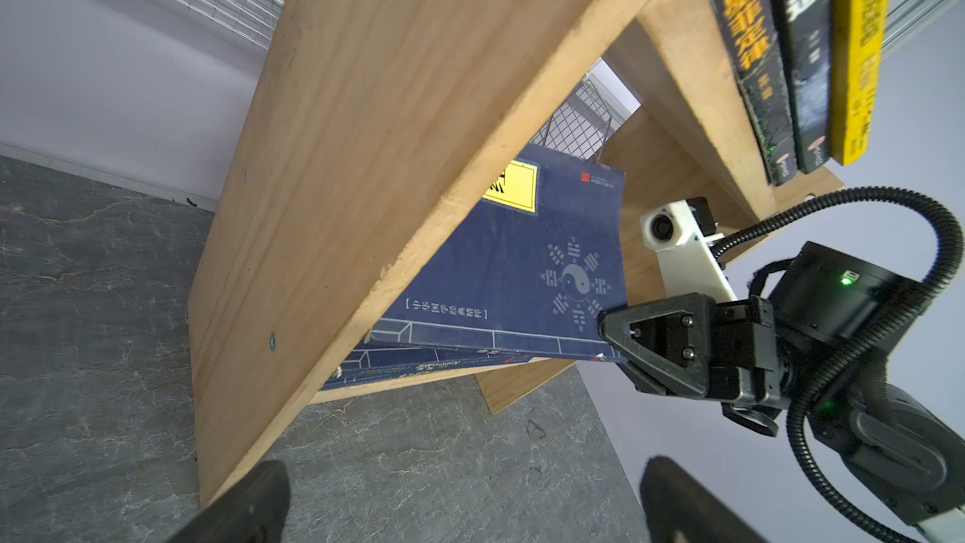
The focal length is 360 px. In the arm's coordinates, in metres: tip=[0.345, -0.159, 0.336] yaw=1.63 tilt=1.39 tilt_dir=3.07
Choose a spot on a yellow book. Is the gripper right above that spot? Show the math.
Yellow book: at (852, 25)
Spot straight below the gripper: below the picture
Gap right in the picture ≈ 0.053 m
Gap up in the picture ≈ 0.096 m
Picture right, in the arm's axes = (cos(yaw), sin(yaw)) = (cos(1.63), sin(1.63)) = (-0.059, 0.998)
Picture up, in the arm's axes = (-sin(yaw), cos(yaw)) = (-0.998, -0.059)
Move = gap right * picture right + gap up * picture up = 0.053 * (-0.059, 0.998) + 0.096 * (-0.998, -0.059) = (-0.099, 0.047) m
Target = tip + move = (0.345, -0.159) + (-0.099, 0.047) = (0.246, -0.112) m
Length of the move = sqrt((-0.099)^2 + 0.047^2) = 0.110 m
Lined up (within 0.02 m)? 0.110 >= 0.02, so no
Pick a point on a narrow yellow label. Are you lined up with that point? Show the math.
Narrow yellow label: at (514, 189)
Spot straight below the gripper: below the picture
Gap right in the picture ≈ 0.038 m
Gap up in the picture ≈ 0.178 m
Picture right, in the arm's axes = (cos(yaw), sin(yaw)) = (cos(1.63), sin(1.63)) = (-0.059, 0.998)
Picture up, in the arm's axes = (-sin(yaw), cos(yaw)) = (-0.998, -0.059)
Move = gap right * picture right + gap up * picture up = 0.038 * (-0.059, 0.998) + 0.178 * (-0.998, -0.059) = (-0.180, 0.027) m
Target = tip + move = (0.345, -0.159) + (-0.180, 0.027) = (0.165, -0.132) m
Length of the move = sqrt((-0.180)^2 + 0.027^2) = 0.182 m
Lined up (within 0.02 m)? 0.182 >= 0.02, so no
